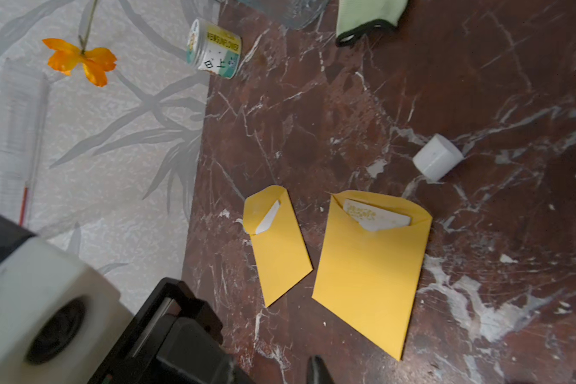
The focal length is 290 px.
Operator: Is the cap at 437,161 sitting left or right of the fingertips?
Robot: right
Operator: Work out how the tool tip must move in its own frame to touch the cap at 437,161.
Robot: Right: 0.116 metres, up: 0.022 metres, forward: 0.131 metres.
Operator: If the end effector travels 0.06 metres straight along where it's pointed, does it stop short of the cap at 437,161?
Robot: Yes.
